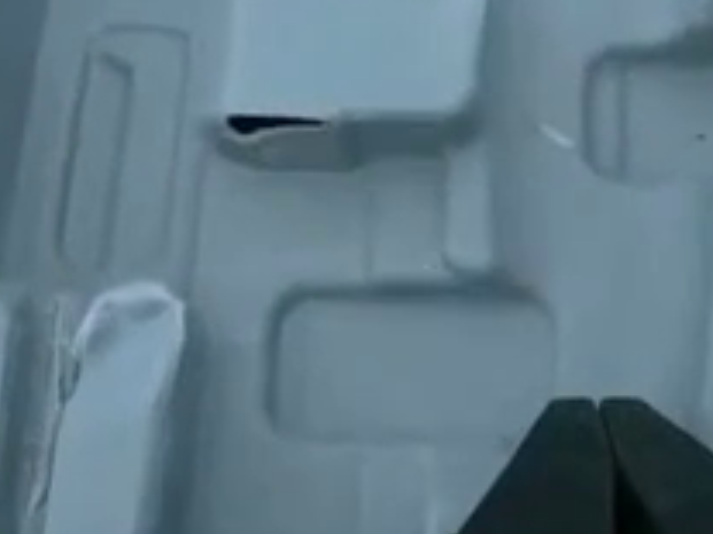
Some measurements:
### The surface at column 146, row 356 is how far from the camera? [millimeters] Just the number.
129

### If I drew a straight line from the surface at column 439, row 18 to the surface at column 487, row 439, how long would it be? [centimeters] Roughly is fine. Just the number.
5

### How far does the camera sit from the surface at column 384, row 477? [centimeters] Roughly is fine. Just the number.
13

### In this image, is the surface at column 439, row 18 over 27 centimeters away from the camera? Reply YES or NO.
NO

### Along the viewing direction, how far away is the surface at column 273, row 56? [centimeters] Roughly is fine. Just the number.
14

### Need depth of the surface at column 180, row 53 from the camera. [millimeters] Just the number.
147

